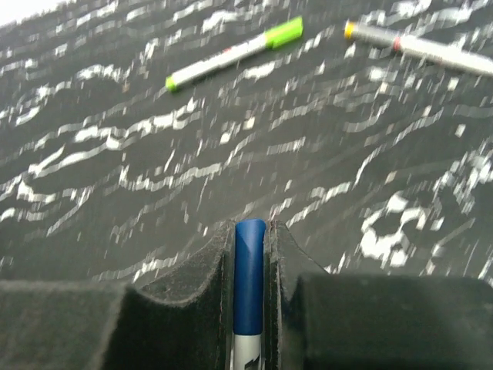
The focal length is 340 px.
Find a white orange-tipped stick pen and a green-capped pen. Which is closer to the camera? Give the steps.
White orange-tipped stick pen: at (435, 52), depth: about 26.1 cm
Green-capped pen: at (286, 32), depth: about 31.4 cm
Depths: 26.1 < 31.4
Answer: white orange-tipped stick pen
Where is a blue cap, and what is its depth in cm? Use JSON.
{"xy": [251, 227], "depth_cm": 12.6}
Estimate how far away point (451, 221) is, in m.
0.180
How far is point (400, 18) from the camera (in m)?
0.309
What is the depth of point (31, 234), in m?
0.228
